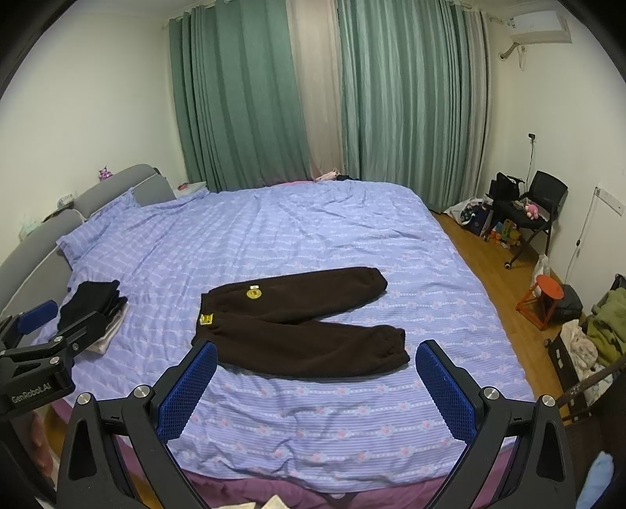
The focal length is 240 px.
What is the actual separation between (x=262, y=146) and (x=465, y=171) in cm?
215.3

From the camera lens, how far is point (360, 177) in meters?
2.245

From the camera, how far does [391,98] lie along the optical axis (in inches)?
67.52

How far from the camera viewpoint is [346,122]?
1923 mm

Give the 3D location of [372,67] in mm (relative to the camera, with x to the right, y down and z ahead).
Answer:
(507, -1809, 1559)

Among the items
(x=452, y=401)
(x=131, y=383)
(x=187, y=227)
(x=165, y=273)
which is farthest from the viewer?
(x=187, y=227)

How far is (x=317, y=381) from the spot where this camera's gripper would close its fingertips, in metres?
0.401

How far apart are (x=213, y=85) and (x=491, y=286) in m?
3.011

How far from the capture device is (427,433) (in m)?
0.357

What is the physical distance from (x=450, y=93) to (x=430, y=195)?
3.728 feet

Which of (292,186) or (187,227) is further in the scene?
(292,186)

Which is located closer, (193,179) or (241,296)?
(241,296)

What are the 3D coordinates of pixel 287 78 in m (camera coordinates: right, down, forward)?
(-0.263, -1.750, 1.692)

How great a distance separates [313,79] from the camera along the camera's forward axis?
5.541ft

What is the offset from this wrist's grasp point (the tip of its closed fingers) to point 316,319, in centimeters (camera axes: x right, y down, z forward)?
(0.0, 9.6, 49.2)

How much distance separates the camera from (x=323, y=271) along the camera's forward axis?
746 millimetres

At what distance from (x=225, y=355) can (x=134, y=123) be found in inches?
90.92

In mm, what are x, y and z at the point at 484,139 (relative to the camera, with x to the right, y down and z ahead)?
(1751, -1352, 1777)

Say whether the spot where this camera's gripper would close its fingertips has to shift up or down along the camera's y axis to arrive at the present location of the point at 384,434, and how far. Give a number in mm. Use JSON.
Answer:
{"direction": "down", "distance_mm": 280}

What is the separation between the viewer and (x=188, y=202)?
1501 millimetres

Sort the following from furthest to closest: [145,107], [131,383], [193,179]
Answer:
1. [193,179]
2. [145,107]
3. [131,383]

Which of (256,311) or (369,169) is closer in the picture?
(256,311)

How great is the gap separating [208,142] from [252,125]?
0.496 metres

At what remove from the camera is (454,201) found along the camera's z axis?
2285mm

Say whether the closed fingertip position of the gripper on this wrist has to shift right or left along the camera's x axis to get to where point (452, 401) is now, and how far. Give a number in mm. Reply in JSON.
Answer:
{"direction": "right", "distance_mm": 52}

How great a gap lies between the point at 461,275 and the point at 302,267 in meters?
0.574

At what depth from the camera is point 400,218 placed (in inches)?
43.51
